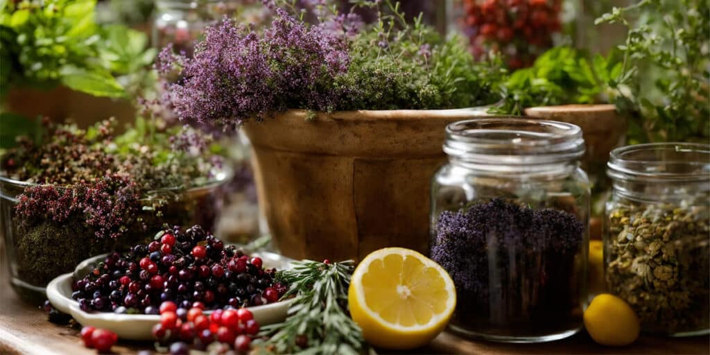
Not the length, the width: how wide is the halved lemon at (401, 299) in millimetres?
Roughly 65 mm.
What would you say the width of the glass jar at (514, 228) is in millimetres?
Around 99 mm, I'd say.
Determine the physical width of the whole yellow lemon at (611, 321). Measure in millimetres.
About 37 mm, judging by the image.
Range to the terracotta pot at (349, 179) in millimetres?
Close to 747 mm.
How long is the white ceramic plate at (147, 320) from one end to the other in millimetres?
It measures roughly 150 mm.
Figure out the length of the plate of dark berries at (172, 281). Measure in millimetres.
About 157 mm, I think.
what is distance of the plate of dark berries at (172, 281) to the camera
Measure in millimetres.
That's 672 mm.
